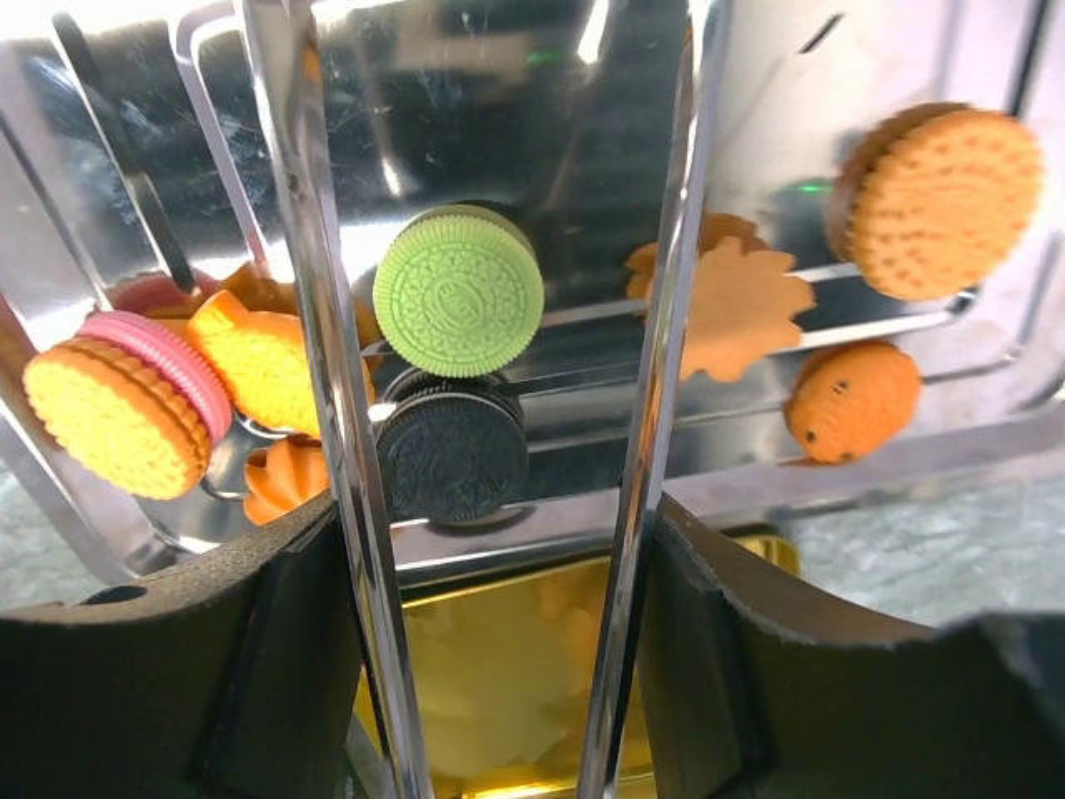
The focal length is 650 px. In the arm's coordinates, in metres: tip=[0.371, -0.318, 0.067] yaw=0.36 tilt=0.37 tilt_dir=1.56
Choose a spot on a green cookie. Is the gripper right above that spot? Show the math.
Green cookie: at (458, 292)
Spot straight below the gripper: (491, 388)
Gap right in the image ≈ -0.008 m
Gap up in the image ≈ 0.031 m
Image right, in the arm's axes = (cos(yaw), sin(yaw)) = (cos(0.36), sin(0.36)) = (0.936, 0.352)
Image up, in the arm's axes = (-sin(yaw), cos(yaw)) = (-0.352, 0.936)
Move = gap right * image right + gap up * image up = -0.008 * (0.936, 0.352) + 0.031 * (-0.352, 0.936) = (-0.018, 0.026) m
Target = tip + move = (0.371, -0.318) + (-0.018, 0.026) = (0.353, -0.292) m
Length of the move = sqrt((-0.018)^2 + 0.026^2) = 0.032 m
Lined up (within 0.02 m)? 0.032 >= 0.02, so no
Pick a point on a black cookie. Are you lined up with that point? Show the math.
Black cookie: at (451, 451)
Spot straight below the gripper: (491, 388)
Gap right in the image ≈ -0.012 m
Gap up in the image ≈ -0.018 m
Image right, in the arm's axes = (cos(yaw), sin(yaw)) = (cos(0.36), sin(0.36)) = (0.936, 0.352)
Image up, in the arm's axes = (-sin(yaw), cos(yaw)) = (-0.352, 0.936)
Move = gap right * image right + gap up * image up = -0.012 * (0.936, 0.352) + (-0.018) * (-0.352, 0.936) = (-0.005, -0.021) m
Target = tip + move = (0.371, -0.318) + (-0.005, -0.021) = (0.366, -0.339) m
Length of the move = sqrt((-0.005)^2 + (-0.021)^2) = 0.022 m
Lined up (within 0.02 m)? 0.022 >= 0.02, so no
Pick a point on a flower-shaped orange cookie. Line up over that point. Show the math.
Flower-shaped orange cookie: at (741, 307)
Spot straight below the gripper: (491, 388)
Gap right in the image ≈ 0.066 m
Gap up in the image ≈ 0.025 m
Image right, in the arm's axes = (cos(yaw), sin(yaw)) = (cos(0.36), sin(0.36)) = (0.936, 0.352)
Image up, in the arm's axes = (-sin(yaw), cos(yaw)) = (-0.352, 0.936)
Move = gap right * image right + gap up * image up = 0.066 * (0.936, 0.352) + 0.025 * (-0.352, 0.936) = (0.053, 0.047) m
Target = tip + move = (0.371, -0.318) + (0.053, 0.047) = (0.424, -0.271) m
Length of the move = sqrt(0.053^2 + 0.047^2) = 0.071 m
Lined up already (within 0.02 m)? 0.071 >= 0.02, so no
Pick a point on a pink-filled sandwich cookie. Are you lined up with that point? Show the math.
Pink-filled sandwich cookie: at (125, 408)
Spot straight below the gripper: (491, 388)
Gap right in the image ≈ -0.089 m
Gap up in the image ≈ 0.011 m (measured parallel to the ground, though from here the point appears below the landing spot)
Image right, in the arm's axes = (cos(yaw), sin(yaw)) = (cos(0.36), sin(0.36)) = (0.936, 0.352)
Image up, in the arm's axes = (-sin(yaw), cos(yaw)) = (-0.352, 0.936)
Move = gap right * image right + gap up * image up = -0.089 * (0.936, 0.352) + 0.011 * (-0.352, 0.936) = (-0.087, -0.021) m
Target = tip + move = (0.371, -0.318) + (-0.087, -0.021) = (0.284, -0.339) m
Length of the move = sqrt((-0.087)^2 + (-0.021)^2) = 0.089 m
Lined up (within 0.02 m)? 0.089 >= 0.02, so no
